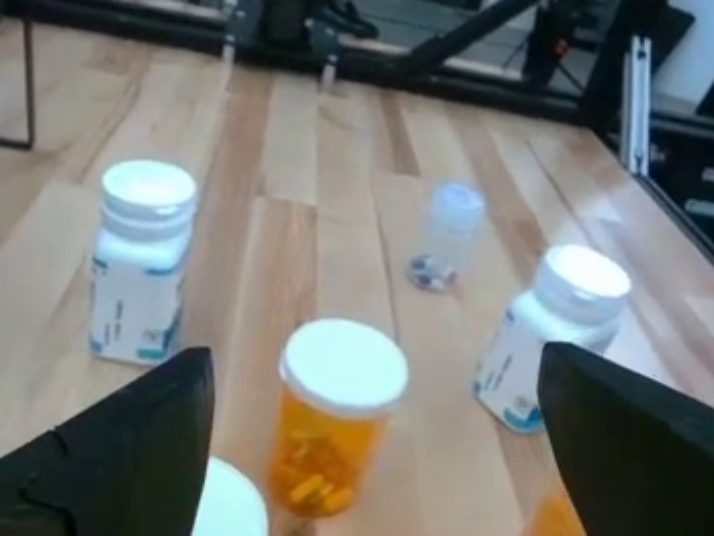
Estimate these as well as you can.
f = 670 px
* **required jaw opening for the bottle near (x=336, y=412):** 37 millimeters.
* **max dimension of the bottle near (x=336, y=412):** 77 millimeters.
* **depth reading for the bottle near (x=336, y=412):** 220 millimeters.
